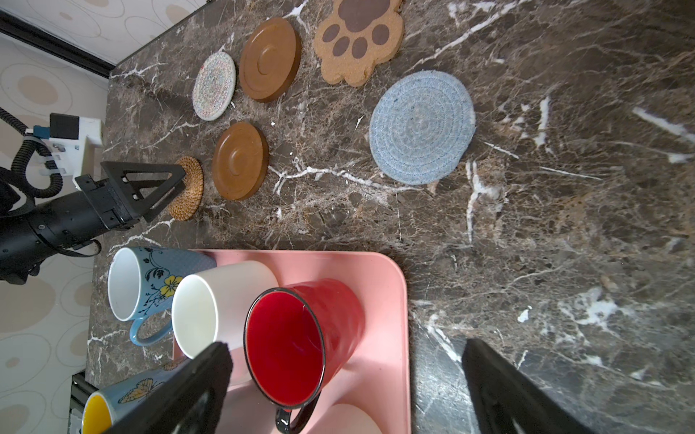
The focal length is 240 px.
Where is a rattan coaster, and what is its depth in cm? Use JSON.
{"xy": [184, 205], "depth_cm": 42.1}
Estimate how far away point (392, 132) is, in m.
0.257
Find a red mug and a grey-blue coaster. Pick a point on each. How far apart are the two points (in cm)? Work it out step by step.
Red mug: pixel (298, 347), depth: about 25.3 cm
Grey-blue coaster: pixel (423, 116), depth: about 24.3 cm
Offset in the image plane: about 25.5 cm
Depth offset = 25.3 - 24.3 = 1.0 cm
Distance = sqrt(offset in the image plane^2 + depth offset^2) = sqrt(25.5^2 + 1.0^2) = 25.5 cm
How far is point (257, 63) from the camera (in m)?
0.361
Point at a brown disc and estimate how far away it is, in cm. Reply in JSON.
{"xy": [271, 56], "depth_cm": 34.9}
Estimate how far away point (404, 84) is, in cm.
25.5
